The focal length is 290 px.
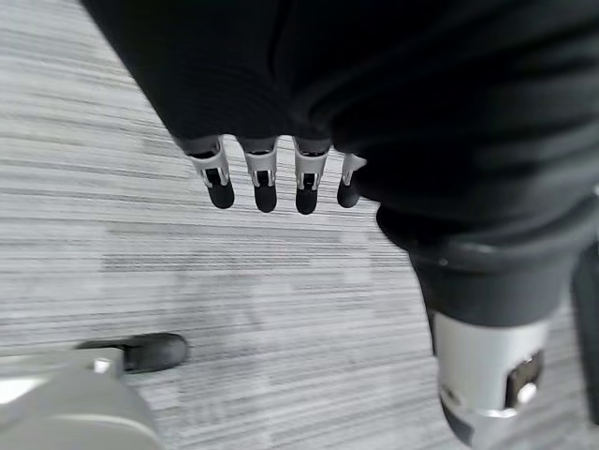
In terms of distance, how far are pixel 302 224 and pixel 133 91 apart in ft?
1.46

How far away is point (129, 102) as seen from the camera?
59.2cm

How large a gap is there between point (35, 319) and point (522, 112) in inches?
26.01

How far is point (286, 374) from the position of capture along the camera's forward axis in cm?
62.6

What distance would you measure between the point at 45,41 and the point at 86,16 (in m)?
0.10

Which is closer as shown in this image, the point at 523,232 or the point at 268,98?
the point at 523,232

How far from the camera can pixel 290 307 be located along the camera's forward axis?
654mm

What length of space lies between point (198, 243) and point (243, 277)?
11.6cm

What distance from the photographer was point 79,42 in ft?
1.89

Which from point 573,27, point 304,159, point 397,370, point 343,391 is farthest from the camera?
point 397,370

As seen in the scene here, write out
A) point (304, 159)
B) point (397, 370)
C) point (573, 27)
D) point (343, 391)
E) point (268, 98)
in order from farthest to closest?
point (397, 370) > point (343, 391) > point (304, 159) > point (268, 98) > point (573, 27)

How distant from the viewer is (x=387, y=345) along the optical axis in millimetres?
740

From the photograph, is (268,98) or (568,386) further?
(568,386)

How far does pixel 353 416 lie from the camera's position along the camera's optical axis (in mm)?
671

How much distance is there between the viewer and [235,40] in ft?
0.19

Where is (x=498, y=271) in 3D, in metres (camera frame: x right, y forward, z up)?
(0.037, 0.057, -0.006)

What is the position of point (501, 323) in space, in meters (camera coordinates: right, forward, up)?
(0.046, 0.069, -0.019)

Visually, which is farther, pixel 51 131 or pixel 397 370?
pixel 397 370

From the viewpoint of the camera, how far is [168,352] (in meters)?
0.51

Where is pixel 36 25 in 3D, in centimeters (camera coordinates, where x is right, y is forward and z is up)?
(-51.7, 54.9, 41.4)

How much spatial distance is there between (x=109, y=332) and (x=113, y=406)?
39.1 cm

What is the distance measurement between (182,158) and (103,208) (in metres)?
0.17

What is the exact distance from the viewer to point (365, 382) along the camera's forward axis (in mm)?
698
